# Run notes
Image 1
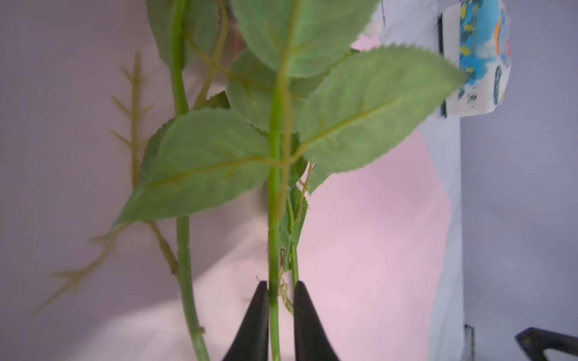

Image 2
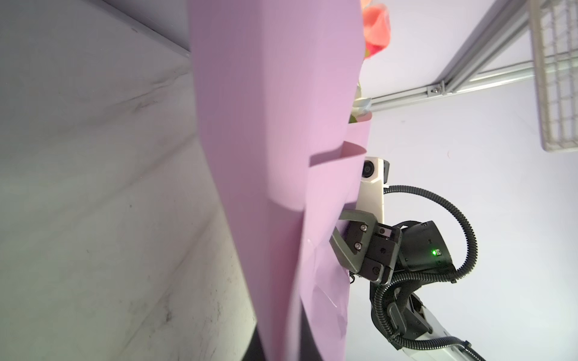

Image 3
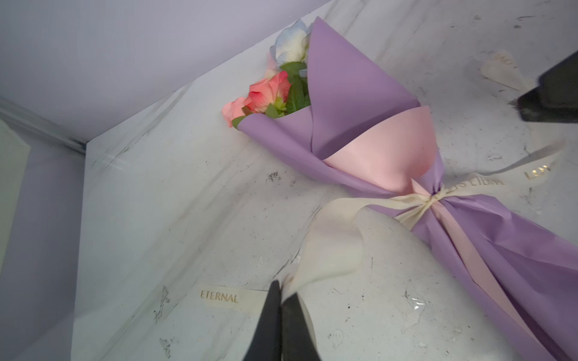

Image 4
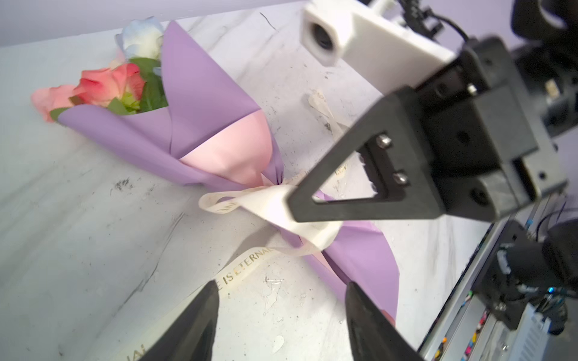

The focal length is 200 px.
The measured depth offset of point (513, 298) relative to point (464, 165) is two hundred twenty-five millimetres.
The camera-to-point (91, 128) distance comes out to two hundred twenty-nine millimetres.
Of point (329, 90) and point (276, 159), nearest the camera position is point (276, 159).
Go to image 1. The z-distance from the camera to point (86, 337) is seventy-eight millimetres.
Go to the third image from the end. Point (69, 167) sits one hundred forty-two millimetres from the camera.
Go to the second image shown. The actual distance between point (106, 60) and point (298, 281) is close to two hundred twenty millimetres.
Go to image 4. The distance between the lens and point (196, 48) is two hundred sixty-nine millimetres.
